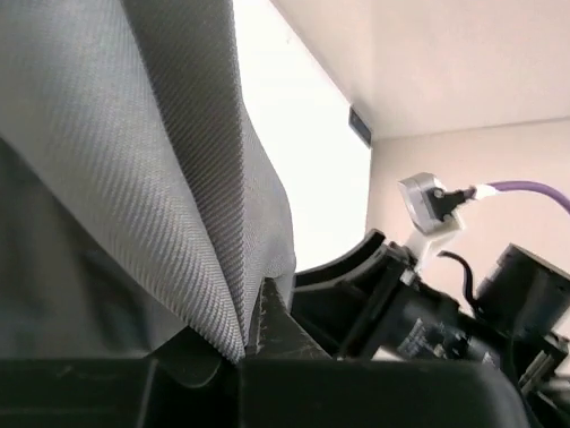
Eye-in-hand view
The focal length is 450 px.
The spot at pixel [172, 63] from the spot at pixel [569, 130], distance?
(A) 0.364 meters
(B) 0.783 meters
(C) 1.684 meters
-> (B) 0.783 meters
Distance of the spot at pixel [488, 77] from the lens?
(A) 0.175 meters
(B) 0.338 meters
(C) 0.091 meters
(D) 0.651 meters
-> (D) 0.651 meters
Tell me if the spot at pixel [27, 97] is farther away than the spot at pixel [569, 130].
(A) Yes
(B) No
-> (B) No
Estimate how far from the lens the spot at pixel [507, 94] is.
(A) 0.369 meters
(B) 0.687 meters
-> (B) 0.687 meters
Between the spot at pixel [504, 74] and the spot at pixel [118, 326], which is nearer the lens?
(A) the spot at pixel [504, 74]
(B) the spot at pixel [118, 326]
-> (B) the spot at pixel [118, 326]
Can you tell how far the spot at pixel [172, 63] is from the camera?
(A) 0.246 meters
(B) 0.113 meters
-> (B) 0.113 meters
